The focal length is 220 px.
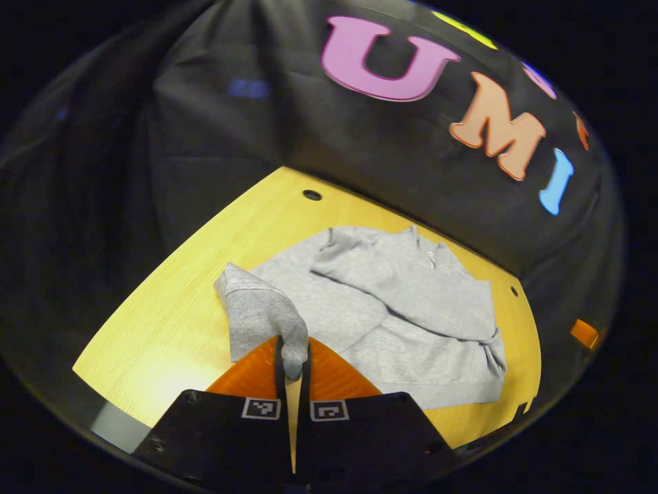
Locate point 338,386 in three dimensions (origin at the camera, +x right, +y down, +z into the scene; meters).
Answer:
(0.007, 0.072, 0.081)

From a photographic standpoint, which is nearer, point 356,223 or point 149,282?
point 149,282

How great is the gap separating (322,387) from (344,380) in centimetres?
1.2

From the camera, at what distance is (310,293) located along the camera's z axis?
0.300 meters

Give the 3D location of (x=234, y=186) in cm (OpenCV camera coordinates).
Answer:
(-28.3, -21.3, 59.8)

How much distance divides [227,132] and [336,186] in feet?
1.202

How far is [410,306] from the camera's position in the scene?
0.348m

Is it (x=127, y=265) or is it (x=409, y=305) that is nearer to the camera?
(x=409, y=305)

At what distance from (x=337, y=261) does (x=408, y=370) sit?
0.228m

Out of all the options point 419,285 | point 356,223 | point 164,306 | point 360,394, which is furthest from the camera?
point 356,223

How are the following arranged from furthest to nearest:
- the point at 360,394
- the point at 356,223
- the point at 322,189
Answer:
the point at 322,189, the point at 356,223, the point at 360,394

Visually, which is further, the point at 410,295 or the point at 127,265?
the point at 127,265

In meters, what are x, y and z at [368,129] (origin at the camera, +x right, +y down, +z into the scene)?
(0.113, -0.344, 0.489)

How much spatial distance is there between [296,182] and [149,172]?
16.97 inches

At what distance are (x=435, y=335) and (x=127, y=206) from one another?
0.780m

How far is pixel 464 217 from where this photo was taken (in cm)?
59.5

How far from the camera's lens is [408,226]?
60.0 cm

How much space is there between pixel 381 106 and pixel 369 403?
606 mm

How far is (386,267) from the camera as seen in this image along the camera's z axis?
38.5cm

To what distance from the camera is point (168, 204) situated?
52.2 cm

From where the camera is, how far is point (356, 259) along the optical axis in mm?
377

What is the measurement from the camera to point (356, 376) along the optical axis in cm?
9.1

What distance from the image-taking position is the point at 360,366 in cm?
23.3
